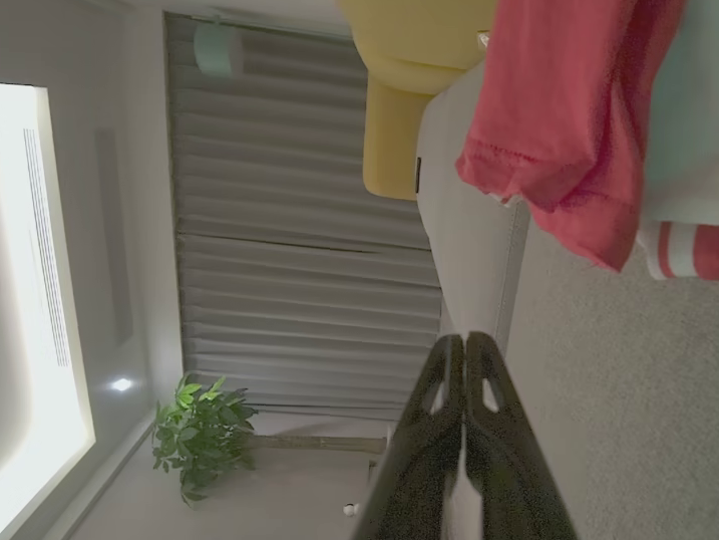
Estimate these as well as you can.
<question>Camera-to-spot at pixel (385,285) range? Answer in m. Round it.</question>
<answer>4.1 m</answer>
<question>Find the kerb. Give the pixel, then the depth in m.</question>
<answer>no kerb in view</answer>
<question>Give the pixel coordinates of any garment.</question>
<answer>(669,99)</answer>
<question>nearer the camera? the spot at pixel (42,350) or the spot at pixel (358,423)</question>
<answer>the spot at pixel (42,350)</answer>
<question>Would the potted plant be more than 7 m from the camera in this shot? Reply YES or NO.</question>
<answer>NO</answer>
